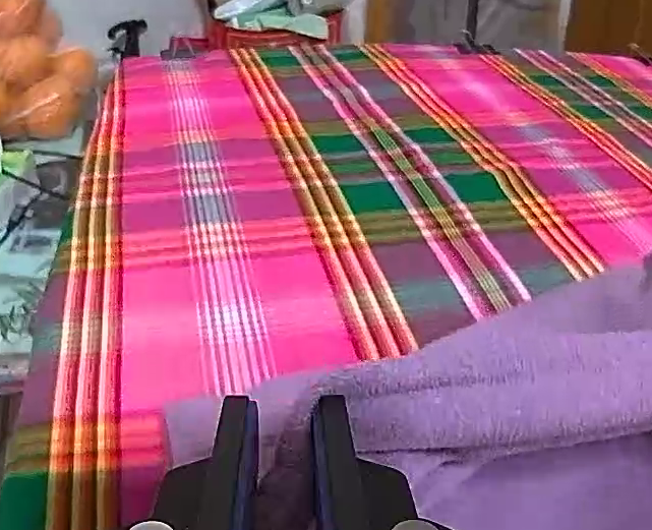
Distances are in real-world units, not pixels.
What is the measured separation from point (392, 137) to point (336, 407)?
39.2 centimetres

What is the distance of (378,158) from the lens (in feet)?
1.499

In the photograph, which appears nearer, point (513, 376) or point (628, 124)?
point (513, 376)

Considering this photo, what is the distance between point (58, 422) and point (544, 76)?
23.23 inches

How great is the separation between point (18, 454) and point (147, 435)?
5.8 centimetres

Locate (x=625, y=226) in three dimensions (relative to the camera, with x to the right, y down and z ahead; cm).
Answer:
(20.6, -2.6, 40.0)

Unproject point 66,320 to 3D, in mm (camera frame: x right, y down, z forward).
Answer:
(-133, 29, 306)

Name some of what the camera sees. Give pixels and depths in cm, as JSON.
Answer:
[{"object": "plaid-covered tabletop", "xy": [346, 204], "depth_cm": 40.2}, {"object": "purple fleece garment", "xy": [651, 408], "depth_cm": 12.7}]

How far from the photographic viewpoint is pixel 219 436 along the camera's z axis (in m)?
0.104

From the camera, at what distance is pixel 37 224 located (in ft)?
1.932

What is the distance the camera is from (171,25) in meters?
1.383

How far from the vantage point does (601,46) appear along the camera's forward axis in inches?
70.37

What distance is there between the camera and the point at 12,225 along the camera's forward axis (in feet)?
1.909

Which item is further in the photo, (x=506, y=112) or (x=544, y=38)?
(x=544, y=38)

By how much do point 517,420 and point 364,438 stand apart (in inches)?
1.37

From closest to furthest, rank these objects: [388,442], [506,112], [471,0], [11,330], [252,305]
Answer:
1. [388,442]
2. [252,305]
3. [11,330]
4. [506,112]
5. [471,0]

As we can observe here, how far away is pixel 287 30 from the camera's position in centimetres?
119.4

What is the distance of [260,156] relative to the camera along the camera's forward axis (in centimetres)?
45.3
